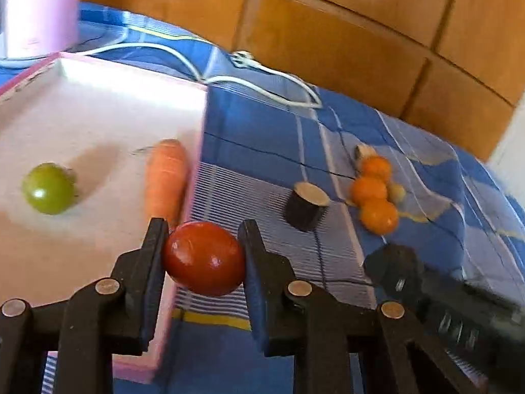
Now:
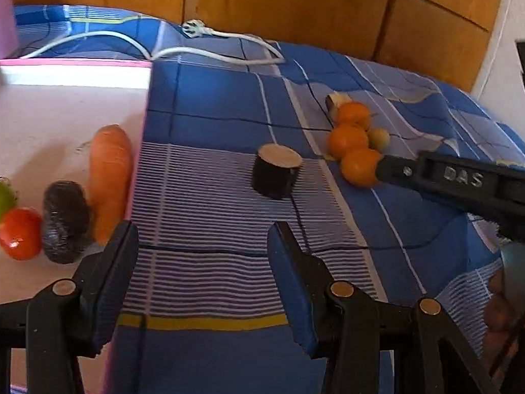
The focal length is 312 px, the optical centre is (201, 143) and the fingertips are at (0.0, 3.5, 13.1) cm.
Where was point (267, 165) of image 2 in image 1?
[301, 200]
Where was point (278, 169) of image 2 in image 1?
[309, 205]
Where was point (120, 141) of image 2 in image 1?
[179, 155]
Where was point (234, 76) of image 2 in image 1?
[276, 114]
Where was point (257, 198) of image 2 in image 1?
[286, 228]
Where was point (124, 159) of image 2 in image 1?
[182, 172]
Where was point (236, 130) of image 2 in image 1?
[273, 164]
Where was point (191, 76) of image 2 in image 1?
[239, 106]
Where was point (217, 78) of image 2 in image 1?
[261, 113]
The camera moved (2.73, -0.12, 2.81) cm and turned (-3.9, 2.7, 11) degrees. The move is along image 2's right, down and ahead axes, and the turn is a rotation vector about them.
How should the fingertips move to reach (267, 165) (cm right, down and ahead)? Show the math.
Match in image 1: (301, 200)
Lens distortion: too large to triangulate
Depth ≈ 21.0 cm
Right of the camera ≈ 4.6 cm
Down from the camera ≈ 1.5 cm
Offset = (right, down, depth) - fingertips = (4.6, 1.5, 21.0) - (0.0, 3.5, 13.1) = (4.6, -2.0, 7.9) cm
Would closing now pinch that exact spot? no
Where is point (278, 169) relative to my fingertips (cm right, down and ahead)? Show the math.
Match in image 1: (309, 205)
Lens distortion: too large to triangulate
Depth ≈ 20.8 cm
Right of the camera ≈ 5.3 cm
Down from the camera ≈ 1.8 cm
Offset = (right, down, depth) - fingertips = (5.3, 1.8, 20.8) - (0.0, 3.5, 13.1) = (5.3, -1.7, 7.7) cm
Would closing now pinch that exact spot? no
